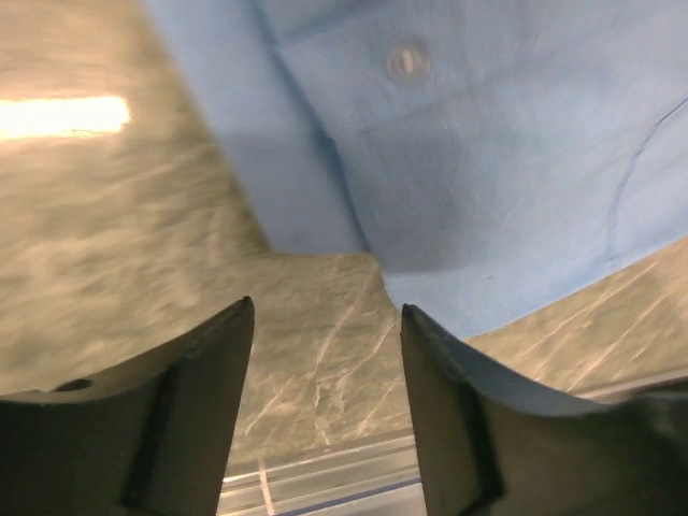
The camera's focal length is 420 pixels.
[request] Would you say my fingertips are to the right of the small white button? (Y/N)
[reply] N
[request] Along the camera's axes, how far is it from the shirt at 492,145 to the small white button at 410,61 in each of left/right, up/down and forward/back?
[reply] left 3.3 centimetres; up 2.2 centimetres; back 1.9 centimetres
